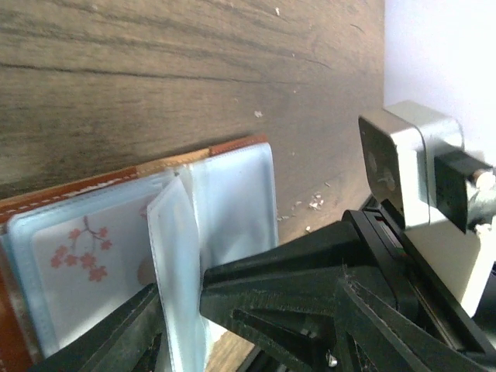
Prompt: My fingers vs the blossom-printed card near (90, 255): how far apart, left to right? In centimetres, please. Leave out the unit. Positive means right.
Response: -5.1

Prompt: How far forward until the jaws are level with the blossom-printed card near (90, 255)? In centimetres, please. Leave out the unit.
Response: 0.6

